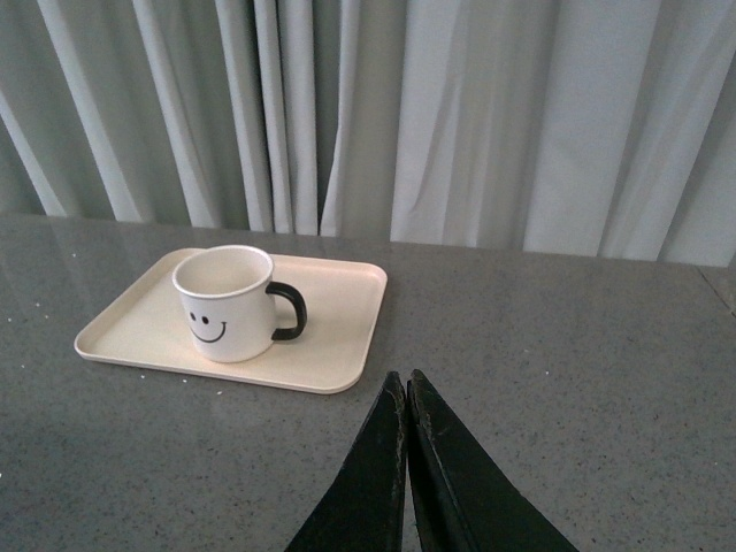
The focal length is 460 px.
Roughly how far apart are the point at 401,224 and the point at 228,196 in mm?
278

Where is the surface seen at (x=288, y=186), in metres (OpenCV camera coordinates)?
(-0.116, -0.136, 0.659)

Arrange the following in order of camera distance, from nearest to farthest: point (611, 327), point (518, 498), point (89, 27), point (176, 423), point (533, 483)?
point (518, 498) → point (533, 483) → point (176, 423) → point (611, 327) → point (89, 27)

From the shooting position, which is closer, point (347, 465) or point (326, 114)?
point (347, 465)

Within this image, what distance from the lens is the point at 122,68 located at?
0.631 m

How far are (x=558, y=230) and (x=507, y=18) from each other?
0.268 meters

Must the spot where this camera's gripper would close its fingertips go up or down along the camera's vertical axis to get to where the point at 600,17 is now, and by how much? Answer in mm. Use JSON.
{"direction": "up", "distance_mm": 292}

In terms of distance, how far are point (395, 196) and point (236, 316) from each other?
12.20 inches

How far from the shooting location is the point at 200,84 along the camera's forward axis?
61.9cm

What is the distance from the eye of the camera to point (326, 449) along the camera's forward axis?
37.1 centimetres

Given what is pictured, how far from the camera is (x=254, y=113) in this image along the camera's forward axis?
605 mm

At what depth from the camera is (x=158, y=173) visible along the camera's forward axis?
71.8 centimetres

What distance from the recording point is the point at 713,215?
565mm

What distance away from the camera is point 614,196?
0.573 m

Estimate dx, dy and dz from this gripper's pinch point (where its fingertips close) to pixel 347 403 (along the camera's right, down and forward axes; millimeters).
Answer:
(-26, 87, 312)

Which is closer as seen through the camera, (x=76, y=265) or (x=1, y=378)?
(x=1, y=378)

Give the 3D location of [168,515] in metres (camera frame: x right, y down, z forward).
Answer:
(-0.142, 0.167, 0.322)

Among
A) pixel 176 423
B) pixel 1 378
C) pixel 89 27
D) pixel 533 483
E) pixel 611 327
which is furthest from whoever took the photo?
pixel 89 27

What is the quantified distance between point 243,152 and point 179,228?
0.182m

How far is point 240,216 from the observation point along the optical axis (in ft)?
2.384

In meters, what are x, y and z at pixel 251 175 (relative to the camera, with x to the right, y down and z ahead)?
(-0.167, -0.151, 0.650)

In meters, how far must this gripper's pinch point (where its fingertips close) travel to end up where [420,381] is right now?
0.007

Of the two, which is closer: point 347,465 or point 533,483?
point 347,465

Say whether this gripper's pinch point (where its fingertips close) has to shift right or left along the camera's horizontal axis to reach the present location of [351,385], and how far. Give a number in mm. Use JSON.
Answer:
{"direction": "left", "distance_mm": 24}

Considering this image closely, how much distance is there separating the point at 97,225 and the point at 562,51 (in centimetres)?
71.2

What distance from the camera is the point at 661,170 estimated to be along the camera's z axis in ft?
1.745

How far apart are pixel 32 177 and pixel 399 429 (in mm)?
866
